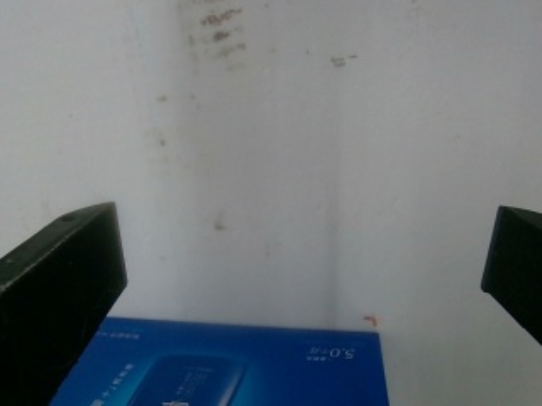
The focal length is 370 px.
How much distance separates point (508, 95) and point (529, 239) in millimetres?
186

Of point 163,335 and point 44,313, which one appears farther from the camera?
point 163,335

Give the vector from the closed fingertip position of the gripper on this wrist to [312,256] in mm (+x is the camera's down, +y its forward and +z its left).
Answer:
(32, 163, -23)

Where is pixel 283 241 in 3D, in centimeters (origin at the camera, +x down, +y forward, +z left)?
(2.9, 27.7, -0.9)

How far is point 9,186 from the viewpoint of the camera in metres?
0.311

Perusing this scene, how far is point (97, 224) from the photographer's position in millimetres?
83

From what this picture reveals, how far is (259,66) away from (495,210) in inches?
7.24

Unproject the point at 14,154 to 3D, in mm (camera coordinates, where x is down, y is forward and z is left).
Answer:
(-40, 301, 214)

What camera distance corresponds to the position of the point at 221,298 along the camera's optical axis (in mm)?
301

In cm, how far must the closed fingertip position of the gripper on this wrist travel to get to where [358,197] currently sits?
15.5

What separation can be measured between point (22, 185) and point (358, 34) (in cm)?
29.1

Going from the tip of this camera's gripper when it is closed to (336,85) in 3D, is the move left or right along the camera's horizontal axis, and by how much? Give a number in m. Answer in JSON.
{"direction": "right", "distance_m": 0.035}

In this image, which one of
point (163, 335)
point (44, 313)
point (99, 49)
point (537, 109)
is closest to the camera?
point (44, 313)

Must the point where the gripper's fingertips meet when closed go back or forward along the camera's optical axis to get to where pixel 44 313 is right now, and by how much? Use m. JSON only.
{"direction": "back", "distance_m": 0.048}

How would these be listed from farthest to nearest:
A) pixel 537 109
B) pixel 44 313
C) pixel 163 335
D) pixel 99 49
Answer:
pixel 163 335 → pixel 99 49 → pixel 537 109 → pixel 44 313

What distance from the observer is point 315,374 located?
0.240 m

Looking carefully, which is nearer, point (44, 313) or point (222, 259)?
point (44, 313)

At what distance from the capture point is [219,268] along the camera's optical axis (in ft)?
0.963

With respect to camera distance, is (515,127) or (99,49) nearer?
(515,127)

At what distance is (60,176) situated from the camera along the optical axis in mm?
299

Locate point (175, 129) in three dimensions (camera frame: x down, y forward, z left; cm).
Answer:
(-5.4, 27.0, 7.1)

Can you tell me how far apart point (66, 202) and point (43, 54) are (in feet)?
0.379

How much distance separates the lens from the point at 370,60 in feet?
0.769

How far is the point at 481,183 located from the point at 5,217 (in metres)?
0.382

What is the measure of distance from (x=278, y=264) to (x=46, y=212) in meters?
0.204

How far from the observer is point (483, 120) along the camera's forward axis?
0.760 ft

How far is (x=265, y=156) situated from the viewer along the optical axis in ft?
0.862
